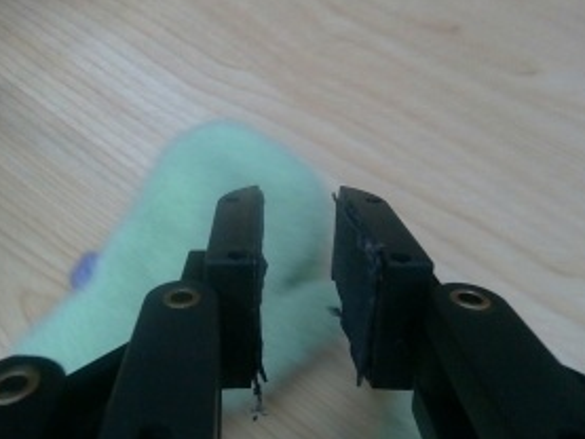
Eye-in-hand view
1. Report the depth value at the spot at pixel 81,159.
Approximately 17.7 cm
2. Report the depth value at the spot at pixel 102,144.
Approximately 18.1 cm
3. Report the depth value at the spot at pixel 58,32.
Approximately 20.7 cm
4. Report the depth value at the spot at pixel 275,72.
Approximately 21.0 cm
5. Report the depth value at the spot at pixel 480,256.
Approximately 17.8 cm
6. Report the depth value at the spot at pixel 51,98.
Approximately 18.9 cm
